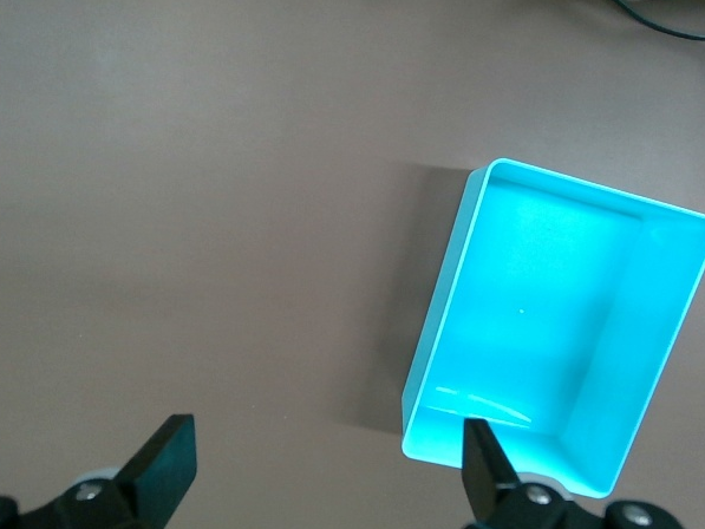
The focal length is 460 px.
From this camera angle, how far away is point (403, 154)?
20.46 inches

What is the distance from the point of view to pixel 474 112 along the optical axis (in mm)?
511

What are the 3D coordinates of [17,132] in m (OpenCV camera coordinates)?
(-0.374, -0.147, 0.513)

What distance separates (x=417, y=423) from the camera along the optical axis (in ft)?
1.788

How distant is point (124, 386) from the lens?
1.875ft

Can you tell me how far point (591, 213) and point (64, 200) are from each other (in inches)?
24.12

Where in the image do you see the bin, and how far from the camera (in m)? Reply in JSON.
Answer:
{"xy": [561, 331], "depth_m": 0.558}

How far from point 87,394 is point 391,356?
381mm

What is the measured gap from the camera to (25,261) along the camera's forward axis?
541 millimetres

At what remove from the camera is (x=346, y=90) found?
19.92 inches

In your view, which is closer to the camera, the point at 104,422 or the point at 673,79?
the point at 673,79

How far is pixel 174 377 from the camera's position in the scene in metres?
0.569

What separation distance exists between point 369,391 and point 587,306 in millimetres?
289

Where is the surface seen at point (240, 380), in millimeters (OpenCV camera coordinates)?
(-139, 145, 571)

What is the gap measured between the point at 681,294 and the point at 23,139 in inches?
28.63

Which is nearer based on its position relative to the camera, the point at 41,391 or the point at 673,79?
the point at 673,79

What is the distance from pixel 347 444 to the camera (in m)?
0.589

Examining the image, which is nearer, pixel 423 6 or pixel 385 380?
pixel 423 6
